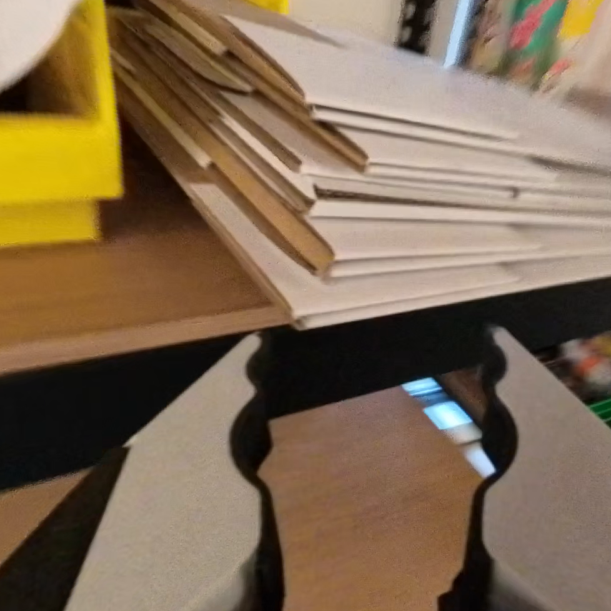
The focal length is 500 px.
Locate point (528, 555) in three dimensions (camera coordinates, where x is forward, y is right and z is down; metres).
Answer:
(0.063, 0.031, 0.035)

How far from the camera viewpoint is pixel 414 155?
18.2cm

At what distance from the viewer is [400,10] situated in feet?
2.681

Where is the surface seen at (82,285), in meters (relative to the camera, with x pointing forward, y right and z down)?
(0.209, -0.081, -0.005)

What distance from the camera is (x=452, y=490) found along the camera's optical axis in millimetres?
756

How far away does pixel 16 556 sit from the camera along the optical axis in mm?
75

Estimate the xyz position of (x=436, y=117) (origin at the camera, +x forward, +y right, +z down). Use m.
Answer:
(0.191, 0.050, -0.067)

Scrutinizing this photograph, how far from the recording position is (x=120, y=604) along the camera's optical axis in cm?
6.5

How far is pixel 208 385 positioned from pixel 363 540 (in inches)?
25.81

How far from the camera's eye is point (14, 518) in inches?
27.10

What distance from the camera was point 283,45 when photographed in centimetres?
22.3

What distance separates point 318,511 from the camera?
71.2 centimetres

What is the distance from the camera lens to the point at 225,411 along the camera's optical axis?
0.102m
